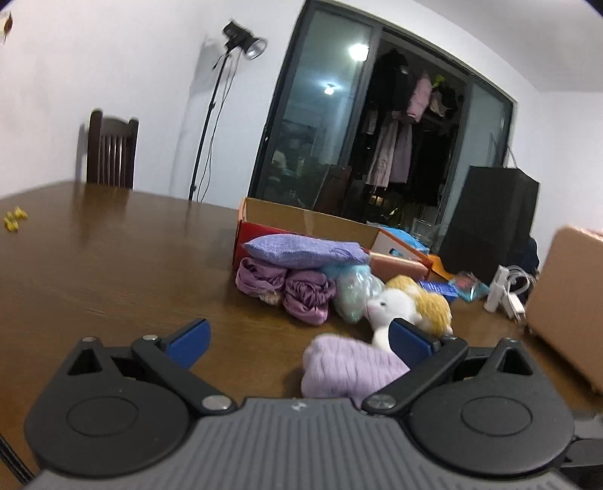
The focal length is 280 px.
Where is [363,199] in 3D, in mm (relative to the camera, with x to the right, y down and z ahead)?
(856, -702, 3700)

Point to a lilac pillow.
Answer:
(305, 250)

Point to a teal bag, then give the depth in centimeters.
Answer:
(354,290), 31.2 centimeters

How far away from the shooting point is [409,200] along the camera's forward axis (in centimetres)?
348.3

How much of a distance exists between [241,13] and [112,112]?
4.704 ft

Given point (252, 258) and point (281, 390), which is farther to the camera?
point (252, 258)

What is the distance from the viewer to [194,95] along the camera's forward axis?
1.659 m

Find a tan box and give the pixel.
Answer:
(568, 308)

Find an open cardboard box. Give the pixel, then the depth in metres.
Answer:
(312,222), 0.618 metres

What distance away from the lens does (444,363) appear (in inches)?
3.01

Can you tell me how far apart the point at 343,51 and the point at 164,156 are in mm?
1566

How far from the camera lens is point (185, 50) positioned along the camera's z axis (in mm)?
1239

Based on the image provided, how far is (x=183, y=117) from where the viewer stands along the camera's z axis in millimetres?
1692

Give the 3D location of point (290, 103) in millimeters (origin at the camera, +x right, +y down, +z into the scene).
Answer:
(-76, -1110, 1908)

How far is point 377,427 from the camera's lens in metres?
0.052

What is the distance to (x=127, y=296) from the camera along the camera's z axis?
0.819 ft

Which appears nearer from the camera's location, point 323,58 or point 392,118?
point 323,58

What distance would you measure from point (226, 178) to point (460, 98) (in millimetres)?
2710

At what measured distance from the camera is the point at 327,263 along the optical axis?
0.312 metres

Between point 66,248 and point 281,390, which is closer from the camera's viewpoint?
point 281,390

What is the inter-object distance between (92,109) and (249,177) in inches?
51.85
